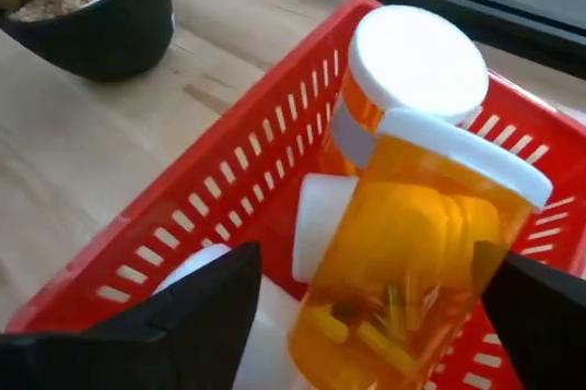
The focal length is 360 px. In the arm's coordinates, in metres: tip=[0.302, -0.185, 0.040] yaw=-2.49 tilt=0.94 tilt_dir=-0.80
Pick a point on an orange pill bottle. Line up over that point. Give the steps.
Orange pill bottle: at (409, 259)
Where the gripper would land: (374, 252)
Error right in the image ≈ 0.009 m
Error up in the image ≈ -0.013 m
Image right, in the arm's axes = (cos(yaw), sin(yaw)) = (cos(-2.49), sin(-2.49)) = (-0.795, -0.606)
Image up, in the arm's axes = (-sin(yaw), cos(yaw)) = (0.606, -0.795)
Move = error right × image right + error up × image up = 0.009 × (-0.795, -0.606) + (-0.013) × (0.606, -0.795) = (-0.015, 0.005) m
Target = tip + move = (0.302, -0.185) + (-0.015, 0.005) = (0.287, -0.180) m
Length of the move = √((-0.015)² + 0.005²) = 0.016 m
Already lined up (within 0.02 m)? 0.016 < 0.02, so yes
